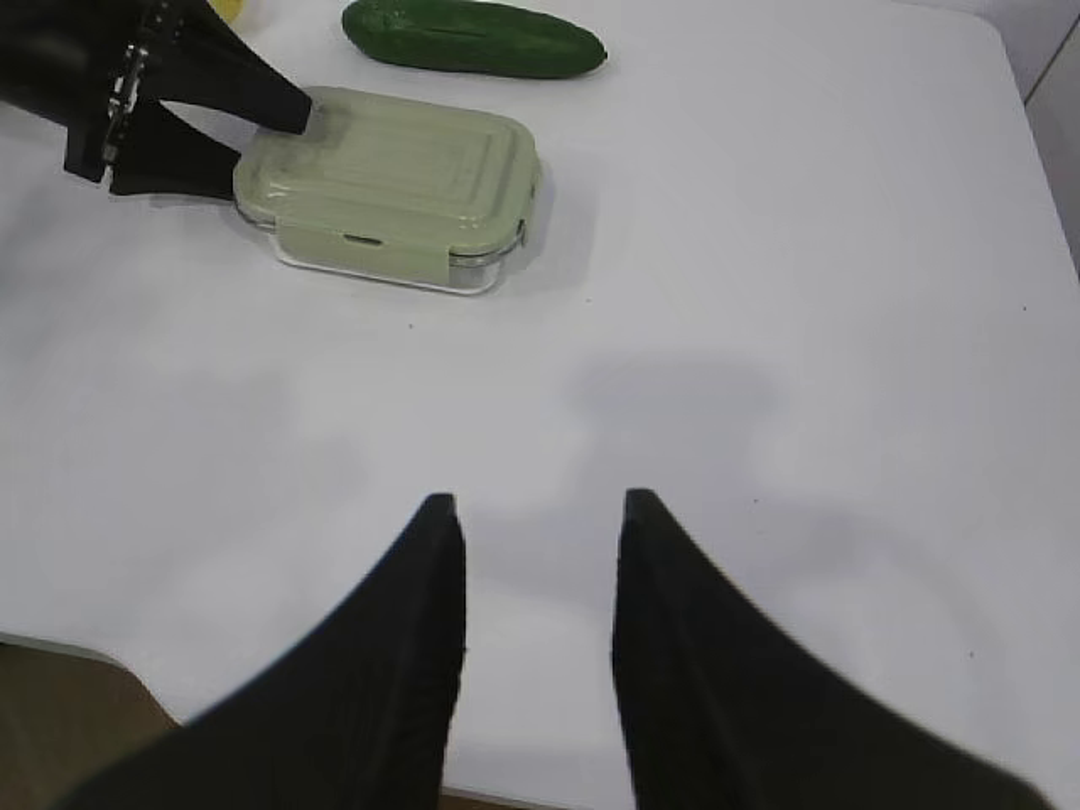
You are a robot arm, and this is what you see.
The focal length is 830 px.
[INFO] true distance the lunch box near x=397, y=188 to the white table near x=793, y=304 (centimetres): 22
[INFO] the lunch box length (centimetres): 15
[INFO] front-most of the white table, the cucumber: white table
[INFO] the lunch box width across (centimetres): 10
